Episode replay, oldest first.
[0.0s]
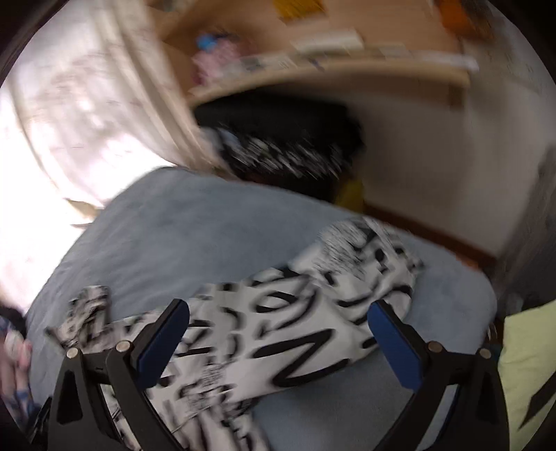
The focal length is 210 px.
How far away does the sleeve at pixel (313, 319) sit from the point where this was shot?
From the look of it, the sleeve at pixel (313, 319) is 9.7 inches from the camera.
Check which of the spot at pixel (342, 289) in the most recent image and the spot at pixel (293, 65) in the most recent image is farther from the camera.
Depth comparison of the spot at pixel (342, 289) in the most recent image and the spot at pixel (293, 65) in the most recent image: the farther is the spot at pixel (293, 65) in the most recent image.
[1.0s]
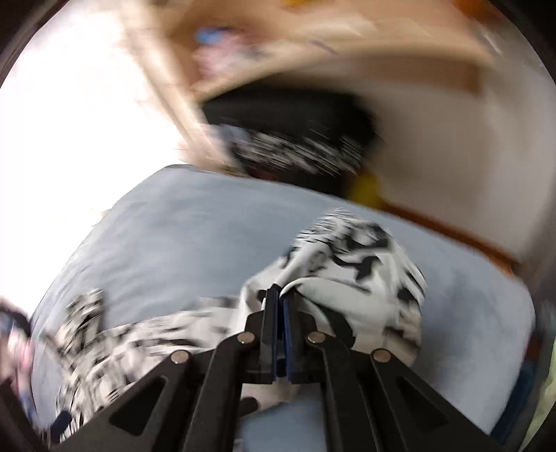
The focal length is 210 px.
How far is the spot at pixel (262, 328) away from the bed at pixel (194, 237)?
The direct distance between the spot at pixel (262, 328) and the bed at pixel (194, 237) works out to 14.3 inches.
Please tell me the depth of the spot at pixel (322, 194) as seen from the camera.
The range from the camera to the spot at pixel (322, 194) is 14.6 inches.
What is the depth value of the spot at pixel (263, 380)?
The camera depth at the spot at pixel (263, 380) is 2.5 inches.
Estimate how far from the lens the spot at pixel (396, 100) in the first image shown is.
The camera sees the spot at pixel (396, 100) in the first image shown at a depth of 19.8 inches.
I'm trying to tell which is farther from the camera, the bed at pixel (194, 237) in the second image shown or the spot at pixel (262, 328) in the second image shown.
Between the bed at pixel (194, 237) in the second image shown and the spot at pixel (262, 328) in the second image shown, the object deeper in the scene is the bed at pixel (194, 237) in the second image shown.
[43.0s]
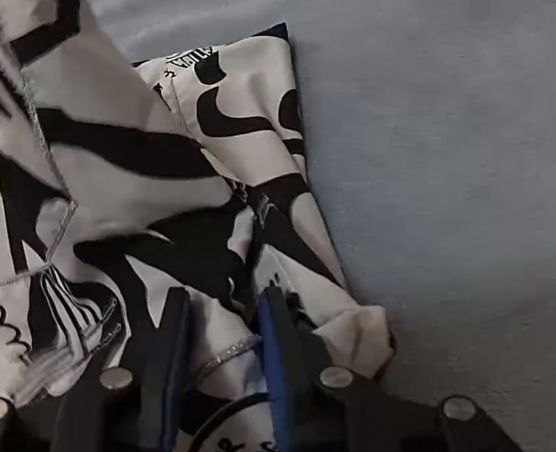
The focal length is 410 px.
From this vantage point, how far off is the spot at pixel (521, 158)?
The spot at pixel (521, 158) sits 5.9 inches from the camera.
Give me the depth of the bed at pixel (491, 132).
The camera is separated from the bed at pixel (491, 132) by 6.2 inches.
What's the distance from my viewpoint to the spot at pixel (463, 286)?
The z-distance from the camera to the spot at pixel (463, 286) is 5.5 inches.
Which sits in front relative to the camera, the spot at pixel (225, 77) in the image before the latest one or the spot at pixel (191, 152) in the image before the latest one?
Between the spot at pixel (225, 77) in the image before the latest one and the spot at pixel (191, 152) in the image before the latest one, the lens is nearest to the spot at pixel (225, 77) in the image before the latest one.
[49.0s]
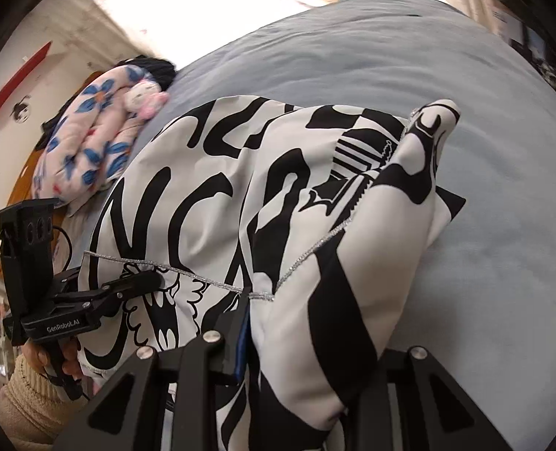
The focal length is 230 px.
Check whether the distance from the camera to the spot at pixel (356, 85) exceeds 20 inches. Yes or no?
no
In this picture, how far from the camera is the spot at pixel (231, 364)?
The distance from the camera to the spot at pixel (231, 364) is 2.6 inches.
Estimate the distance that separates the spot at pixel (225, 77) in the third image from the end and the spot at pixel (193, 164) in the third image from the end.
Measured point to point, the spot at pixel (225, 77) in the third image from the end and the spot at pixel (193, 164) in the third image from the end are 21.5 inches apart.
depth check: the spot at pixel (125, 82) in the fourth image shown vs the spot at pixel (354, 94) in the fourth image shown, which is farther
Of the spot at pixel (125, 82) in the fourth image shown and the spot at pixel (354, 94) in the fourth image shown, the more remote from the camera is the spot at pixel (125, 82) in the fourth image shown.
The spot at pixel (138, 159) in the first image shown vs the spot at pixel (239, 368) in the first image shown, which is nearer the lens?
Of the spot at pixel (138, 159) in the first image shown and the spot at pixel (239, 368) in the first image shown, the shallower in depth is the spot at pixel (239, 368) in the first image shown.
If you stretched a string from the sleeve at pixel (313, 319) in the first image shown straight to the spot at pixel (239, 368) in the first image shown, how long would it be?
Measured point to point, the sleeve at pixel (313, 319) in the first image shown and the spot at pixel (239, 368) in the first image shown are 4.3 inches apart.
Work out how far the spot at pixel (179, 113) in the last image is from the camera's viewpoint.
From where the picture was taken, the spot at pixel (179, 113) in the last image is about 23.8 inches away.
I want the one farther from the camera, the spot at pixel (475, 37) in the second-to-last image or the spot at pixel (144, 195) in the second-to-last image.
Of the spot at pixel (475, 37) in the second-to-last image and the spot at pixel (144, 195) in the second-to-last image, the camera is farther from the spot at pixel (475, 37) in the second-to-last image.
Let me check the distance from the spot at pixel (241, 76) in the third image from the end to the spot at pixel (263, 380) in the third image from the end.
The segment joining the spot at pixel (241, 76) in the third image from the end and the spot at pixel (263, 380) in the third image from the end has a length of 31.3 inches.
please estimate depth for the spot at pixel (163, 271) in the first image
From where the picture was taken, the spot at pixel (163, 271) in the first image is about 16.8 inches away.
